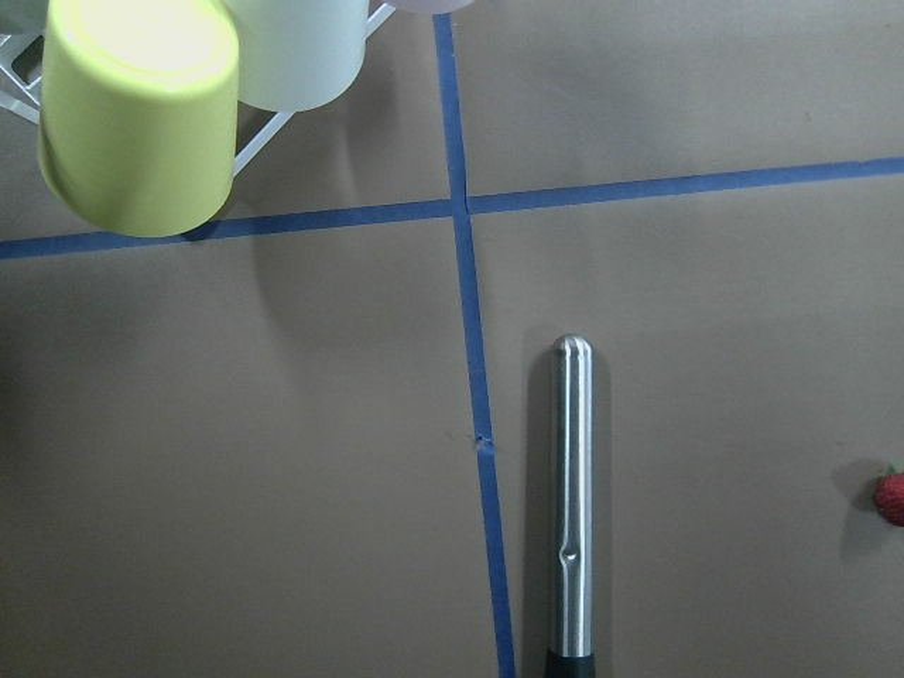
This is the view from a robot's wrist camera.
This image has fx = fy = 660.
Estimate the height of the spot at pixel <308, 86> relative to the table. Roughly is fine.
10 centimeters
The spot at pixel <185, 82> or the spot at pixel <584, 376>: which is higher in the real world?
the spot at pixel <185, 82>
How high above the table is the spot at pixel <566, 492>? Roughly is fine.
2 centimeters
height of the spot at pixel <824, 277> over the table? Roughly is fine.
0 centimeters
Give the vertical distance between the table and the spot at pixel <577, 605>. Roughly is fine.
2 centimeters
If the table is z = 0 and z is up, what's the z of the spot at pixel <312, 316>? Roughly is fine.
0 centimeters
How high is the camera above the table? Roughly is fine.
37 centimeters
